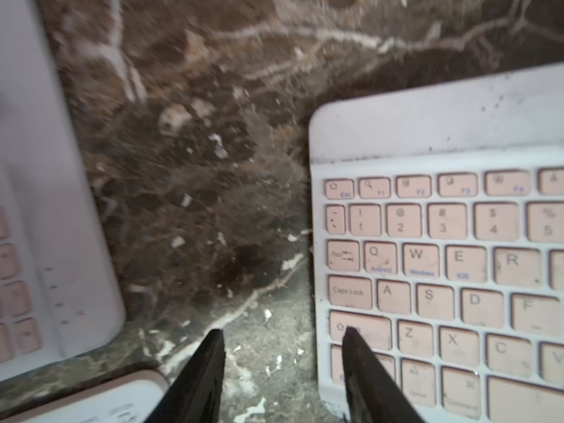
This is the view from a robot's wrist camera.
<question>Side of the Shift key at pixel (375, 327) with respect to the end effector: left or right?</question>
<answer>Right</answer>
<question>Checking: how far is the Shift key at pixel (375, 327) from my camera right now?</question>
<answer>Approximately 116 mm</answer>
